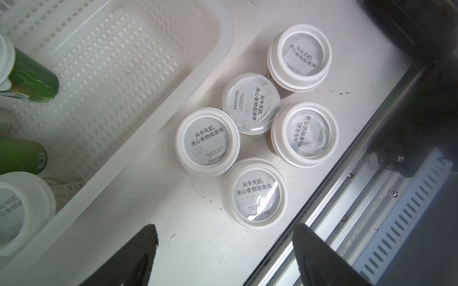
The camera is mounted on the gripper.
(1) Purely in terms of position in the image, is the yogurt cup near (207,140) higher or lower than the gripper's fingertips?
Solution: The yogurt cup near (207,140) is higher in the image.
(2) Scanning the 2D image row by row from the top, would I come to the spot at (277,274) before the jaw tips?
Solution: No.
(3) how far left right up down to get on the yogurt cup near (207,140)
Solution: Just 0.020 m to the left and 0.009 m up.
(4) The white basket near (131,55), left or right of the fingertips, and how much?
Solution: For the white basket: 0.148 m to the left.
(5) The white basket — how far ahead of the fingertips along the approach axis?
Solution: 0.218 m ahead.
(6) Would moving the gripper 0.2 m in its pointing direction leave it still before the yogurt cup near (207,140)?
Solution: No
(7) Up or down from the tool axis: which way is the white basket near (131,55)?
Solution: For pointing at the white basket near (131,55), the required vertical shift in the tool frame is up.
